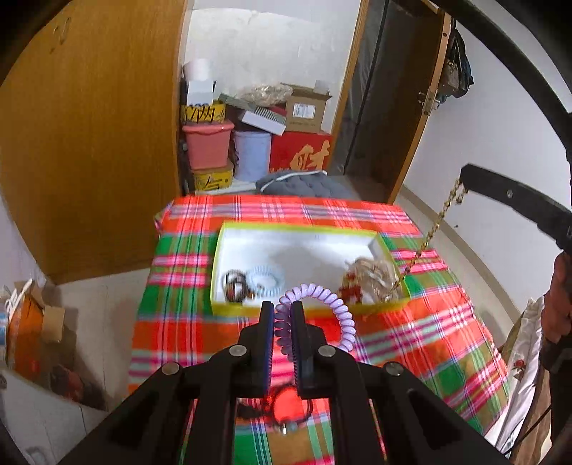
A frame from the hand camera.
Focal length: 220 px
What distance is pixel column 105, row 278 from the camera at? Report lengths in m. Looks like 0.768 metres.
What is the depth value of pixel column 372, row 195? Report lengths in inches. 70.4 inches or so.
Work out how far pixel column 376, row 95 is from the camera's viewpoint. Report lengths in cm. Maybe 142.9 centimetres.
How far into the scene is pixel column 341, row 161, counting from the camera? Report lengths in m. About 1.840 metres from the camera.
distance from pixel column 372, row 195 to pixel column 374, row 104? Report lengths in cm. ~83.9 centimetres
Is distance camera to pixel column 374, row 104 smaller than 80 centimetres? nope
